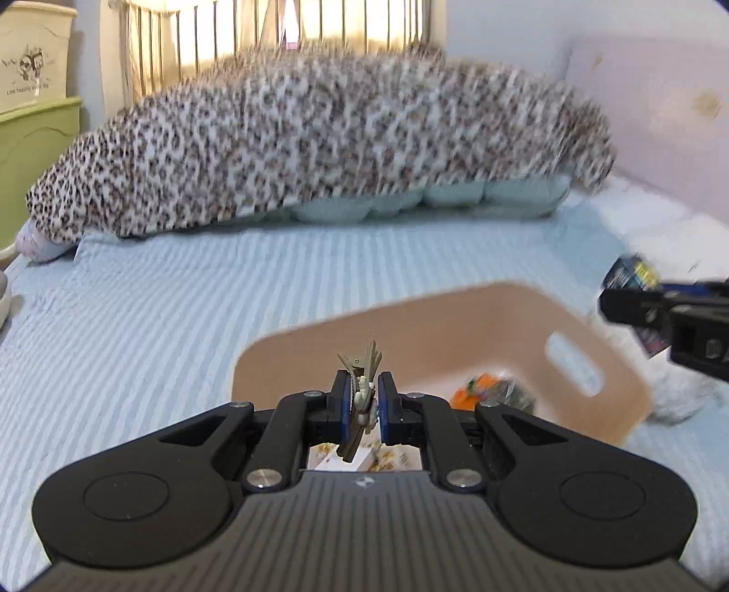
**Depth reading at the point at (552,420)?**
30.8 cm

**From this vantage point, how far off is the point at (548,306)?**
30.6 cm

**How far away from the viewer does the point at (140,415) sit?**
31.4 cm

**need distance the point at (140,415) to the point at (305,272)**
35.7 cm

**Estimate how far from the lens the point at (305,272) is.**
58.0 cm

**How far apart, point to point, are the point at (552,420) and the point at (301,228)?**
60.7 cm

